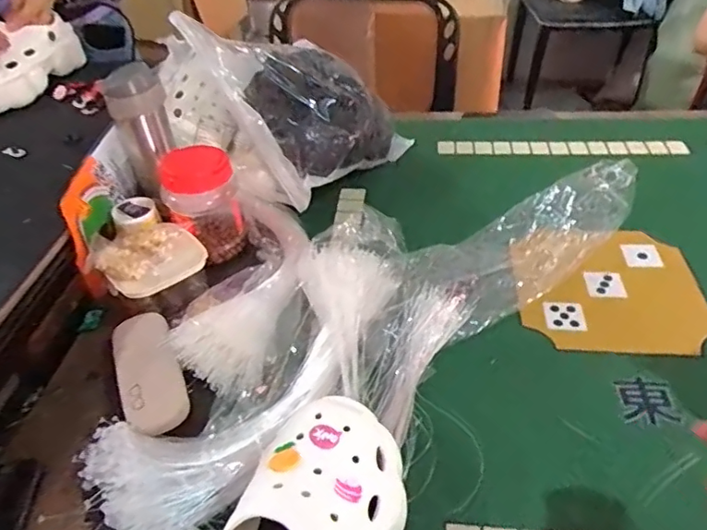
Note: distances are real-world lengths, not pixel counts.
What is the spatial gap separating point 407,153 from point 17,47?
25.13 inches

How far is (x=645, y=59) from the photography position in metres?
2.322

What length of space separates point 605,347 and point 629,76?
224.9 centimetres

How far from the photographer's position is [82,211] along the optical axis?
67.4cm

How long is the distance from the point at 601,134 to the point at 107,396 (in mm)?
845

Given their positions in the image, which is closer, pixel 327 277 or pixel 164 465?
pixel 164 465

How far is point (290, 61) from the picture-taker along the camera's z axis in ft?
2.609

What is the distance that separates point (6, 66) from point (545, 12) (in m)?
2.067

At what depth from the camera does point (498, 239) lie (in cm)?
76.4

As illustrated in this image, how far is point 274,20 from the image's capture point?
4.544ft

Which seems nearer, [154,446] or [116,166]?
[154,446]

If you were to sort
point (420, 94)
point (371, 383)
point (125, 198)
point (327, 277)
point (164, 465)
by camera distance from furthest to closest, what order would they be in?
point (420, 94) > point (125, 198) > point (327, 277) > point (371, 383) > point (164, 465)

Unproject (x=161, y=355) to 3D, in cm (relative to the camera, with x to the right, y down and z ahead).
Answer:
(-19.8, 9.4, 58.9)

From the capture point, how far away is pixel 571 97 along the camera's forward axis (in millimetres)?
2617

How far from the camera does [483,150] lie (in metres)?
0.969

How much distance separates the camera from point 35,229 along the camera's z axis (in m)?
0.643

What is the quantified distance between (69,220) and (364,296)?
0.345 m

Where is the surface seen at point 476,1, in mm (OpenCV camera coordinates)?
(406, -867, 1874)

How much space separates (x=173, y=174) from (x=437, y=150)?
1.548 ft

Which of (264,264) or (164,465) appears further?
(264,264)

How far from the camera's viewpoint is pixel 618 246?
2.423ft

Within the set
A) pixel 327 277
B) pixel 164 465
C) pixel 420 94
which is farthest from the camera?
pixel 420 94

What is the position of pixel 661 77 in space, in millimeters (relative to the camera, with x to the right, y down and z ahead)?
(1241, -757, 2295)
